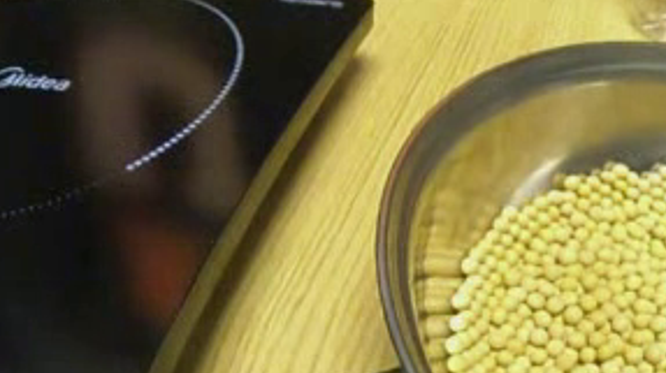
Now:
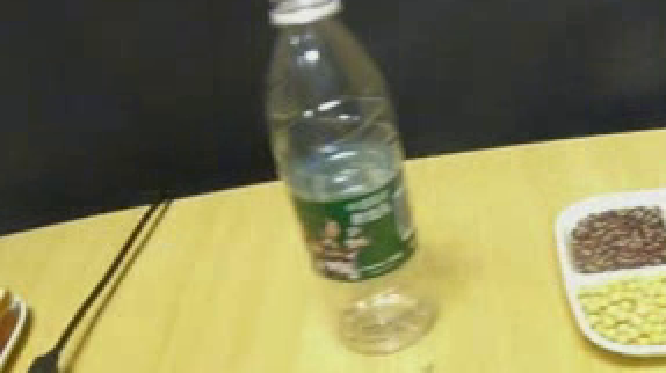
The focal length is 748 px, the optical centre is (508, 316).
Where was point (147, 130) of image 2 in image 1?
out of view
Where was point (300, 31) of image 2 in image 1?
out of view
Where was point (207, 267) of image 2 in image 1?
out of view
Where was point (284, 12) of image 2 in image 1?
out of view
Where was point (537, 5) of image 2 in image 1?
out of view
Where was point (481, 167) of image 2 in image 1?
out of view
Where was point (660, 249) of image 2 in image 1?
out of view
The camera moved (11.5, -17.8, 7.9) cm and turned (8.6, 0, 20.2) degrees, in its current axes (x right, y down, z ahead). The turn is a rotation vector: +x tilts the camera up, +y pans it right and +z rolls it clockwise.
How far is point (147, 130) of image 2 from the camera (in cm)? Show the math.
Same point in image 1: out of view, so can't triangulate
Depth ≈ 58.3 cm
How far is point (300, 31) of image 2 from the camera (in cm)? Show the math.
Same point in image 1: out of view, so can't triangulate
Depth ≈ 30.0 cm
